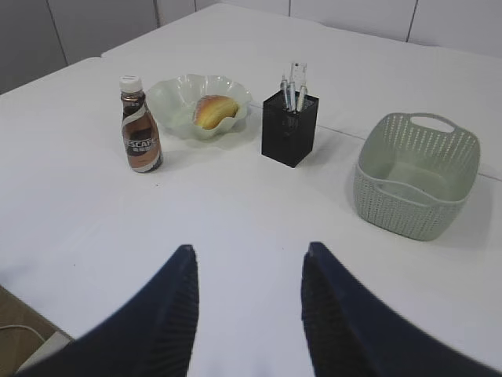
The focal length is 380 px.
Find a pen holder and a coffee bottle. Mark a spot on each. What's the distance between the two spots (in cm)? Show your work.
Pen holder: pixel (288, 131), depth: about 65.2 cm
Coffee bottle: pixel (140, 131), depth: about 61.6 cm
Gap across the image: about 24.0 cm
Depth gap = 65.2 - 61.6 = 3.6 cm
Distance = sqrt(gap across the image^2 + depth gap^2) = sqrt(24.0^2 + 3.6^2) = 24.3 cm
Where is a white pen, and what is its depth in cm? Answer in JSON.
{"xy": [303, 84], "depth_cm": 67.2}
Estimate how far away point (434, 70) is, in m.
1.01
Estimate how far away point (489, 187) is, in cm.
64.8
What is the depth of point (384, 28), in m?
1.22
